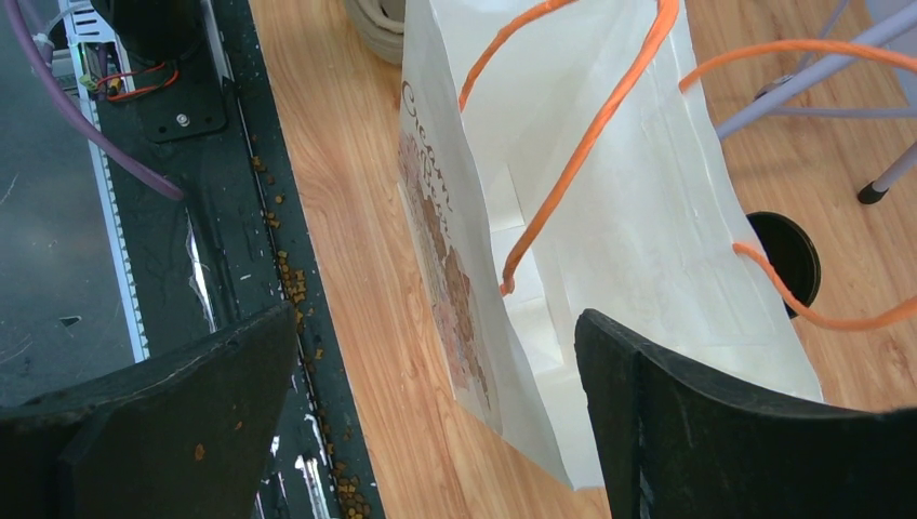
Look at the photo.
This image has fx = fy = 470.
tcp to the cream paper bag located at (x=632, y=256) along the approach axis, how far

9.8 centimeters forward.

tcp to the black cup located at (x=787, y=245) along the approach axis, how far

17.2 centimeters forward.

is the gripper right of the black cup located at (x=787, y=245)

no

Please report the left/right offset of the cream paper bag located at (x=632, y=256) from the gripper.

Best guess: 11.3 centimeters to the right.

